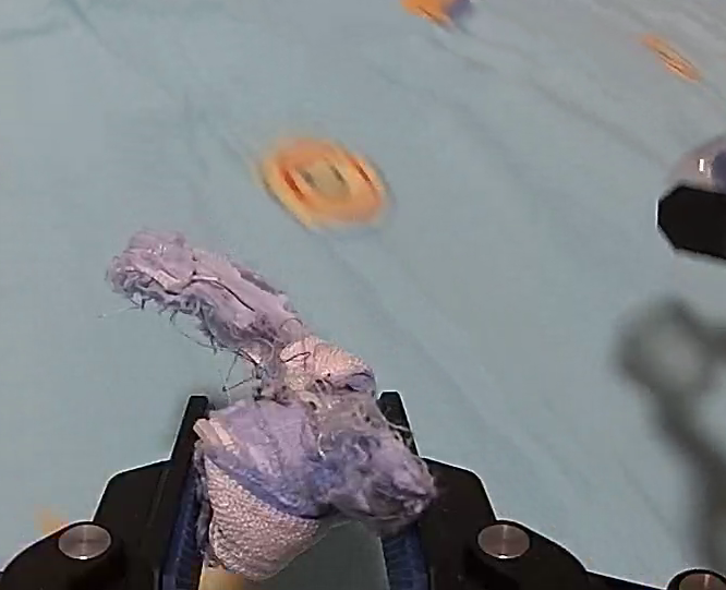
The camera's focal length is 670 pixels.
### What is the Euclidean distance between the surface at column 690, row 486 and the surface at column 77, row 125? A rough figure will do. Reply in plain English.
Estimated: 258 millimetres.

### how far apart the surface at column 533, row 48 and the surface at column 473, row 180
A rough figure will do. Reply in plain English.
Around 133 millimetres.

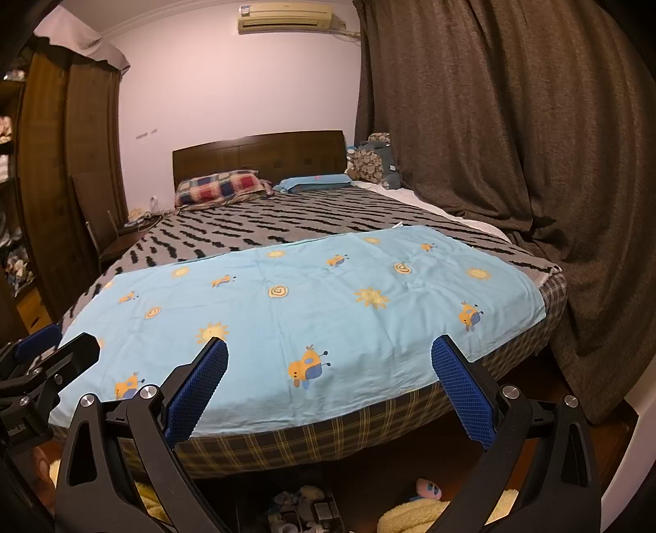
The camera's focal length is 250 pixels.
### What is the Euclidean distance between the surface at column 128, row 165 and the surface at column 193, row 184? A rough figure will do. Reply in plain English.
Estimated: 878 millimetres.

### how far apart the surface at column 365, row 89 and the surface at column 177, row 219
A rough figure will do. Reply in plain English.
Around 1858 millimetres.

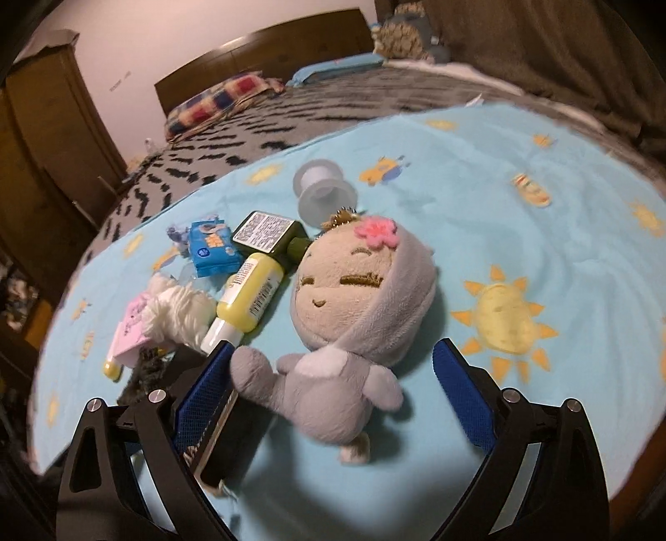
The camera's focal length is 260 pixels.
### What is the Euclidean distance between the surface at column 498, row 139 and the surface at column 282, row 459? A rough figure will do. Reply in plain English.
Estimated: 414 millimetres.

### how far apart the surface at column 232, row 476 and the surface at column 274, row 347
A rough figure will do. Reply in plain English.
Around 87 millimetres.

